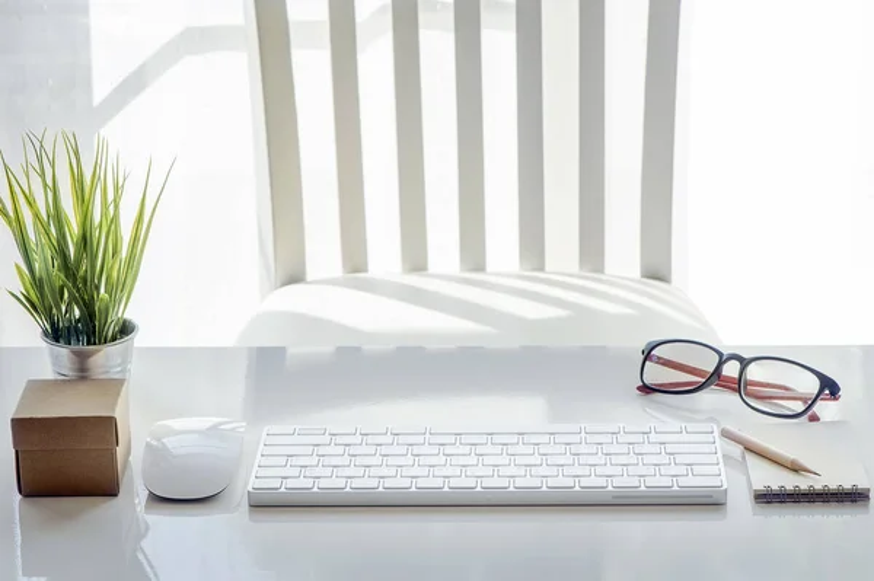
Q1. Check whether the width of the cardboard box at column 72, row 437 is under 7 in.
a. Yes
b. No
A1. a.

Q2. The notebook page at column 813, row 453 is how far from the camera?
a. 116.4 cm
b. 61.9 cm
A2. a.

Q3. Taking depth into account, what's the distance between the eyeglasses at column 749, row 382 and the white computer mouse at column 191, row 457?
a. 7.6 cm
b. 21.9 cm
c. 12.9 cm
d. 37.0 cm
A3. d.

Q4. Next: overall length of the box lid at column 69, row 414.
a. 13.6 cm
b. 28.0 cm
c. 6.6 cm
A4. c.

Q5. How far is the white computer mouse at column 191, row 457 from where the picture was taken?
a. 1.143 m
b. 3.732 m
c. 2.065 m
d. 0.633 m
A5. a.

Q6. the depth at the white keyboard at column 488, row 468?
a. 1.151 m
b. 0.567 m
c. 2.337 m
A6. a.

